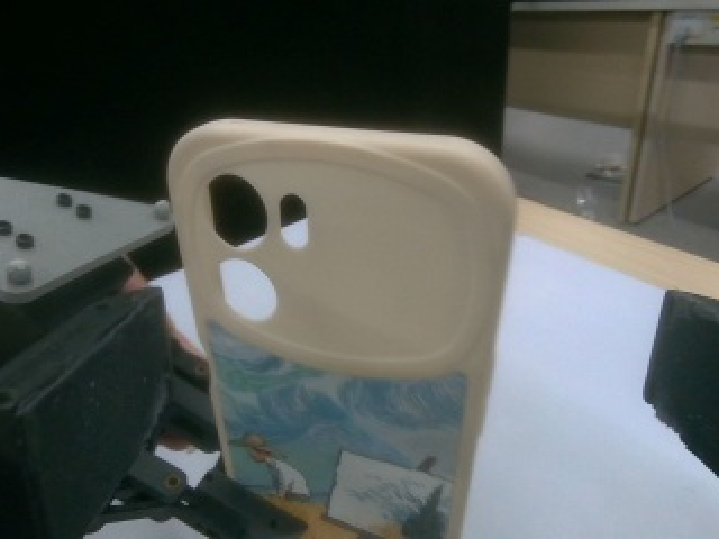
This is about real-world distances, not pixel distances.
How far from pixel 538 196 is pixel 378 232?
203.5 cm

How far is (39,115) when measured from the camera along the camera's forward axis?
0.676m

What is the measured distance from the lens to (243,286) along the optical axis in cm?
45.3

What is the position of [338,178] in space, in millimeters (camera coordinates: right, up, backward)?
(-4, 18, -97)

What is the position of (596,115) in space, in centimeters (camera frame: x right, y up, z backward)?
(81.4, 52.9, -166.6)

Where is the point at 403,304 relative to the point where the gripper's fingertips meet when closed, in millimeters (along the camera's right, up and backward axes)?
(0, -1, 6)

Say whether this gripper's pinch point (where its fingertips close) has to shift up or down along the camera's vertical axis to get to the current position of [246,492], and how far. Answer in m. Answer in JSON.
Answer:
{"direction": "down", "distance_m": 0.067}

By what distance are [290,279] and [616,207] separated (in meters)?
1.973

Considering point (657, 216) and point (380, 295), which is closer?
point (380, 295)

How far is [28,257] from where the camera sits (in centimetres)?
13.2

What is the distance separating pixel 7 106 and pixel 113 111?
146 millimetres

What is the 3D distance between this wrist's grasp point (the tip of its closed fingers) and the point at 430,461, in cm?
4.7

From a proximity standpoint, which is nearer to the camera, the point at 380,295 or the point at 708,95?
the point at 380,295

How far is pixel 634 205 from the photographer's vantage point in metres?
1.689

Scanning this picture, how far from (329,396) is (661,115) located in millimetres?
1742

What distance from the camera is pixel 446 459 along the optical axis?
125mm

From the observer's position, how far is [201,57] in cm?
88.6

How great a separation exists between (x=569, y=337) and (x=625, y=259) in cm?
15.2

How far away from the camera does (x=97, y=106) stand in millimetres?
741

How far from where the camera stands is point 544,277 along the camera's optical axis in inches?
16.09

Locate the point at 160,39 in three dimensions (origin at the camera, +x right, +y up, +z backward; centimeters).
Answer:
(-33.2, 38.5, -81.4)

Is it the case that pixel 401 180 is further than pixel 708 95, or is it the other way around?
pixel 708 95

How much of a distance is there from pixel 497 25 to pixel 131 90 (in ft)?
3.067

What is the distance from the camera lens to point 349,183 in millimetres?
97

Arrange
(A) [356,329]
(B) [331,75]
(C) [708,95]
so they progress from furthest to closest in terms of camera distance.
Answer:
(C) [708,95] → (B) [331,75] → (A) [356,329]

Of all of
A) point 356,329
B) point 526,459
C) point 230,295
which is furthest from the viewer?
point 230,295

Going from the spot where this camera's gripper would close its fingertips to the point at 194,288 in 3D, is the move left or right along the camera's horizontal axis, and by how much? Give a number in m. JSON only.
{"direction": "left", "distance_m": 0.050}
